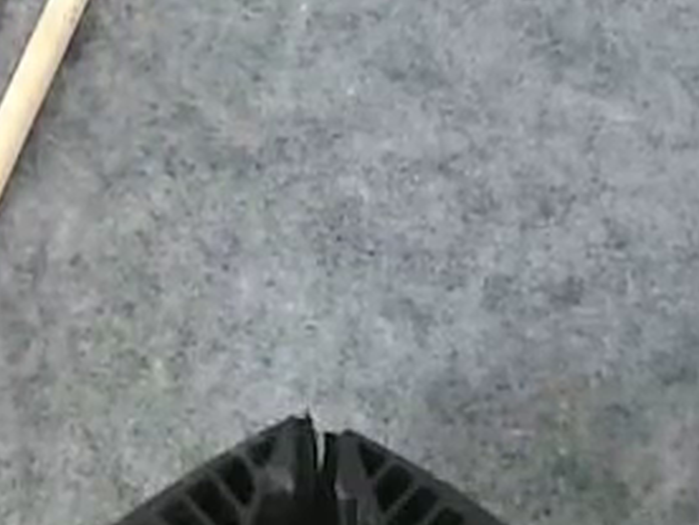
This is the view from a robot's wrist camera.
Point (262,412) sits 6.7 inches from the camera.
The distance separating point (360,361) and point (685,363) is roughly 1.9 inches.
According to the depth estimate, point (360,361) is 6.7 inches from the camera.
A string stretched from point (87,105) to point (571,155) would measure 3.1 inches.
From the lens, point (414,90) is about 7.3 inches away.
